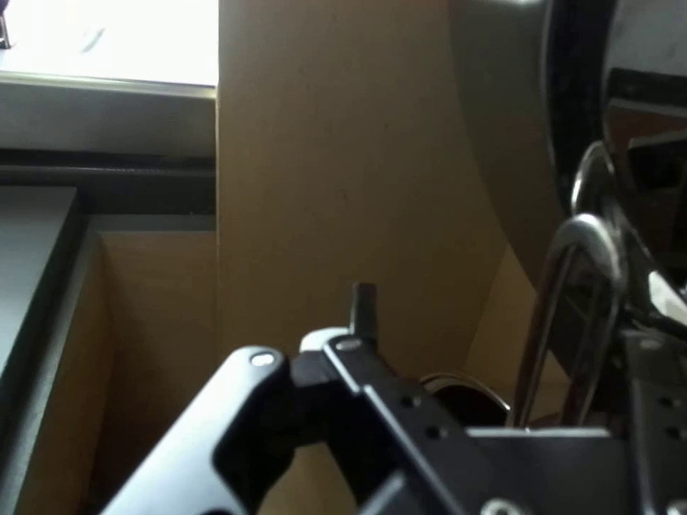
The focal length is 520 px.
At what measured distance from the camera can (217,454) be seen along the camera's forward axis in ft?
0.29

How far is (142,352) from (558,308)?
0.29 metres

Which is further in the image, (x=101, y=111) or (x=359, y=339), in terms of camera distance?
(x=101, y=111)

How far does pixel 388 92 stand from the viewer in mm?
279

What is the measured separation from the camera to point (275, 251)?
0.32 meters

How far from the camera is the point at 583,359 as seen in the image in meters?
0.14

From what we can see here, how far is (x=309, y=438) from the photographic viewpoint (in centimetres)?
11.9

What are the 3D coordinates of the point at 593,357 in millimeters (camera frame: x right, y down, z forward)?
(65, 26, 133)

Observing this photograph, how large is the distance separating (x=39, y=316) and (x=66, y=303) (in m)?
0.02

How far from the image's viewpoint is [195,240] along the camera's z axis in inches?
12.85

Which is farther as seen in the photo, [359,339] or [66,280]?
[66,280]

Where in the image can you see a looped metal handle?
(588, 232)

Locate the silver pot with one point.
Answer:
(678,46)

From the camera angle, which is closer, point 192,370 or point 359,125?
point 359,125

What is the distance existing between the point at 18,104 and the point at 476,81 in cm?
24.1

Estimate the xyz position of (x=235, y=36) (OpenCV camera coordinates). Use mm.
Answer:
(-50, -103, 248)

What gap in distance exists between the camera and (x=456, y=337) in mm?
397

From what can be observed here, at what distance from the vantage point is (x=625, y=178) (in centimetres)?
13.8
